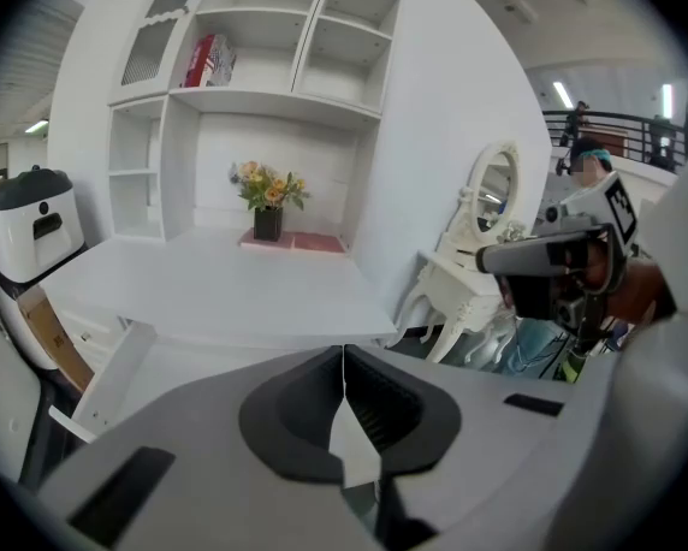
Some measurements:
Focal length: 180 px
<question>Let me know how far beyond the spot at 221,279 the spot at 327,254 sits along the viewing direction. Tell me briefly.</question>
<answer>25.5 cm more distance.</answer>
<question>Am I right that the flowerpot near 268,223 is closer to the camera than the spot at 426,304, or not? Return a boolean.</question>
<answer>true</answer>
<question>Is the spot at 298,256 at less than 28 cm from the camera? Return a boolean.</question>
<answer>false</answer>
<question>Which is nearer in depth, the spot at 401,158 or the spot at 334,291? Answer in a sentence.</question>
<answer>The nearer one is the spot at 334,291.</answer>
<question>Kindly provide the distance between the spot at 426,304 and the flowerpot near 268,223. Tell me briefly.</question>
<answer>About 114.4 cm.</answer>
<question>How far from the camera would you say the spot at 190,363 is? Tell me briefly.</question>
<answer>Maybe 30.5 cm.</answer>
